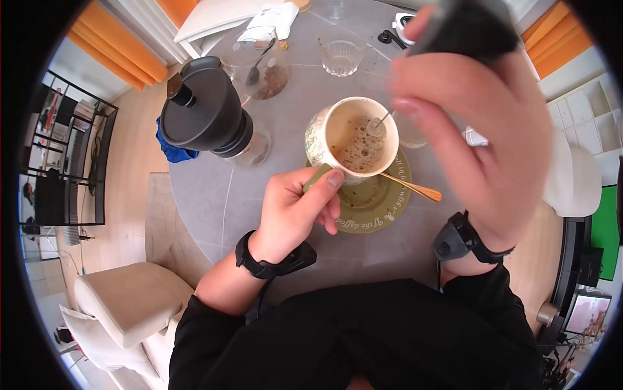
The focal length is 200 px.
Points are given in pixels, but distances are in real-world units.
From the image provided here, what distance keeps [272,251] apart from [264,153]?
0.186 meters

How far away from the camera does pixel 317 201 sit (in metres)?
0.176

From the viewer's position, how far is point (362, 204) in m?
0.310

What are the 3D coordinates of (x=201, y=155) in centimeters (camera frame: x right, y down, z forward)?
(-23.9, -8.5, 32.2)

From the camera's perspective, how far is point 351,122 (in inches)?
9.13

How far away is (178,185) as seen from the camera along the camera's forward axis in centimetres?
32.4

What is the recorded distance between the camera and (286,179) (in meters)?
0.190

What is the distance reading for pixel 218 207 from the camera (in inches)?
12.57

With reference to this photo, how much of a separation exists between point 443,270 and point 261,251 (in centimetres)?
26.0

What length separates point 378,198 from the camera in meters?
0.307

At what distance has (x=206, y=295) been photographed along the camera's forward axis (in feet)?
0.774

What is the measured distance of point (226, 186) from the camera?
0.320 meters

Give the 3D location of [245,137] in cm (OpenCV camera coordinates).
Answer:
(-10.5, -8.1, 23.5)

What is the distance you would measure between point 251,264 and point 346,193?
0.175 m

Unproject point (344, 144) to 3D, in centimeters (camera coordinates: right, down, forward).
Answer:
(2.0, -6.6, 23.2)
